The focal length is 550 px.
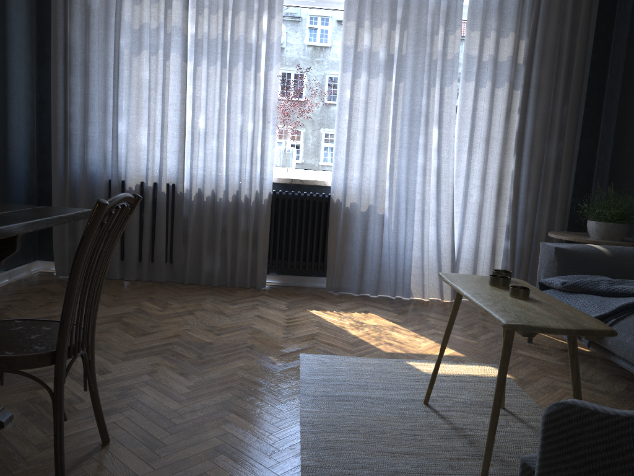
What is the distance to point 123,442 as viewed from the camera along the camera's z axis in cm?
178

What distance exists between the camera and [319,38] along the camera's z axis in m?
4.29

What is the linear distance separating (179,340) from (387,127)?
215cm

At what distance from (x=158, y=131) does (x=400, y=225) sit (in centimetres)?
191

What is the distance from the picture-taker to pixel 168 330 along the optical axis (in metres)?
2.99

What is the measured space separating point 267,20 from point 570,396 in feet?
9.97

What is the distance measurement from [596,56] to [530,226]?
139 centimetres

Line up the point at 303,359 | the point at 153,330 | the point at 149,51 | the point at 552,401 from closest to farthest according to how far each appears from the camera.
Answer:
the point at 552,401
the point at 303,359
the point at 153,330
the point at 149,51

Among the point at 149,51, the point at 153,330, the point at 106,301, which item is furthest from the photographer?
the point at 149,51

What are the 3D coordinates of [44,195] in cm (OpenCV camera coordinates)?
(-207, -39, 418)

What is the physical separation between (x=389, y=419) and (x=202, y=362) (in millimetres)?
936

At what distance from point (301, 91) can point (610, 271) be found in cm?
233

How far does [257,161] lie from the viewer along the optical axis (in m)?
4.03

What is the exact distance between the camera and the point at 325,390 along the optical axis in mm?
2306

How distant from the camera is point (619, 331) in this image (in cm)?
229

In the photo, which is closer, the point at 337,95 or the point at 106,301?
the point at 106,301

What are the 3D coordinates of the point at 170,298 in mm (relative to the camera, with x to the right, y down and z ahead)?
(-980, 345, 3674)

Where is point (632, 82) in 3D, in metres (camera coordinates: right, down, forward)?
(2.23, -1.16, 3.89)

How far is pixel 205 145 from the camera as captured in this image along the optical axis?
396cm

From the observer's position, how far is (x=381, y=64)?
13.0ft

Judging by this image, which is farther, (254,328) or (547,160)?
(547,160)

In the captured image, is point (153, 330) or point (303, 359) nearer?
point (303, 359)

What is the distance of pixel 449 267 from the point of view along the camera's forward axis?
162 inches
